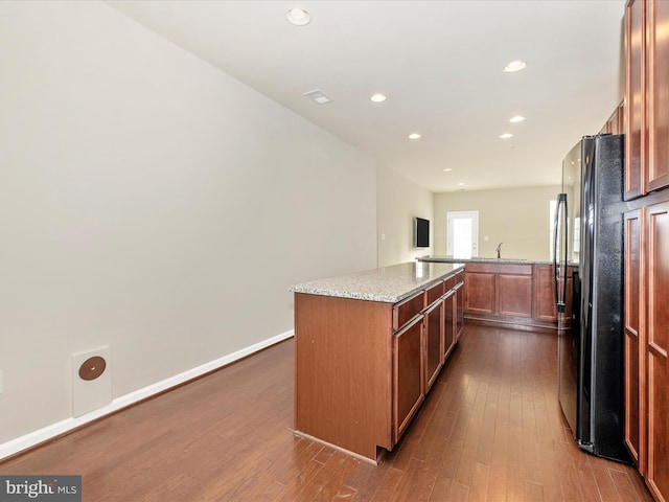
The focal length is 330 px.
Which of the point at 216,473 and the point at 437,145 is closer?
the point at 216,473

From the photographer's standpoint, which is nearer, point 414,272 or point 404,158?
point 414,272

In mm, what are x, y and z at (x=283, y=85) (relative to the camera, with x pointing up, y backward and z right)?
(1619, -3184, -495)

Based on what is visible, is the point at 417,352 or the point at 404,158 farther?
the point at 404,158

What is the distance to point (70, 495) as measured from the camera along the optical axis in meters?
1.52

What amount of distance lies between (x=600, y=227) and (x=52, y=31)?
3257 millimetres

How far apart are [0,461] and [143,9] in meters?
2.79

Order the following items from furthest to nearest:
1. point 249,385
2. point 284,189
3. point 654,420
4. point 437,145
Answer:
point 437,145, point 284,189, point 249,385, point 654,420

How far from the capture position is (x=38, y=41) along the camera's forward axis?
6.04ft

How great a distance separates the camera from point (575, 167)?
200cm

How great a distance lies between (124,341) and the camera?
7.48 feet

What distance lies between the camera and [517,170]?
686 centimetres

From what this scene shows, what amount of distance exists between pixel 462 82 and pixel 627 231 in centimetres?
211

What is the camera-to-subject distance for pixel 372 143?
16.6ft

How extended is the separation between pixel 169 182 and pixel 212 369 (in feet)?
5.39

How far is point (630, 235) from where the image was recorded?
1.62 m

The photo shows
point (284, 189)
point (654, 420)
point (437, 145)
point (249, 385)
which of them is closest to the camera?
point (654, 420)

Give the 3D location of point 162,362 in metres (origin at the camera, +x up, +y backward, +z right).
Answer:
(-0.86, -2.53, -1.33)

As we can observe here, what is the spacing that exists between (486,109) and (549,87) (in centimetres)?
63

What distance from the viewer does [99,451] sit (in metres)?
1.82

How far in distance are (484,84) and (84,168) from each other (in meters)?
3.38

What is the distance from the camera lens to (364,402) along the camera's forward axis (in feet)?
5.77

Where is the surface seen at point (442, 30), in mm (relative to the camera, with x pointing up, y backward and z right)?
(1593, -2359, 783)
